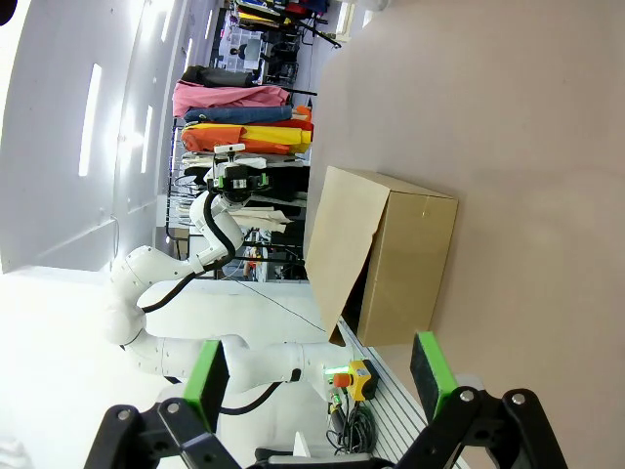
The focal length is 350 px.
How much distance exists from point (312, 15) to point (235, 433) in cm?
477.5

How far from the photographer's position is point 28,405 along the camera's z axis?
164.8 cm

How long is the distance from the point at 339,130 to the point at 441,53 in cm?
42.4

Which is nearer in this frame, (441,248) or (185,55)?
(441,248)

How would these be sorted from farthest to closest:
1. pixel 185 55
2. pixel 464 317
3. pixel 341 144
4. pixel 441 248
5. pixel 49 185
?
pixel 185 55 > pixel 49 185 > pixel 341 144 > pixel 441 248 > pixel 464 317

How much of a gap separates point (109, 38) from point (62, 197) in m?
1.71

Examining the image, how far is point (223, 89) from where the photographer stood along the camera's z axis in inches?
76.15

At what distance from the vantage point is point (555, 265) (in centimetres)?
22.9

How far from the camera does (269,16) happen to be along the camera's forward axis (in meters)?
4.01

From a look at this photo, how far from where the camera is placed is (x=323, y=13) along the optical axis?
13.241 feet

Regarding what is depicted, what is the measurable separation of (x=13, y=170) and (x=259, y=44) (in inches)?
216.96

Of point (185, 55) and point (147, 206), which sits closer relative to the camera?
point (147, 206)

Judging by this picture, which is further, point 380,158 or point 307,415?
point 307,415

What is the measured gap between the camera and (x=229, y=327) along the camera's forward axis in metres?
1.92

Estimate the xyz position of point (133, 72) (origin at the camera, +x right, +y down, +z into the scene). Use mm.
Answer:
(-2283, -2124, 3703)

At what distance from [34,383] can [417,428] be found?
236.9 cm

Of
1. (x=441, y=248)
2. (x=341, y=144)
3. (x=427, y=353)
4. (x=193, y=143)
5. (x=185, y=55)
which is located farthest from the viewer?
(x=185, y=55)

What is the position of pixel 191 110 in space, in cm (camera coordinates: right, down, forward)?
(-71.6, -76.2, 189.1)

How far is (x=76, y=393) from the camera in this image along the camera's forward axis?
1.74m

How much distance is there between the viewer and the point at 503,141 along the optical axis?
289 millimetres

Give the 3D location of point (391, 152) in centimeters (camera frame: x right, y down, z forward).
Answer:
(12.0, -13.7, 52.8)

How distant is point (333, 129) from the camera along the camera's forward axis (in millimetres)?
837

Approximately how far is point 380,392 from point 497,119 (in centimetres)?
69.6
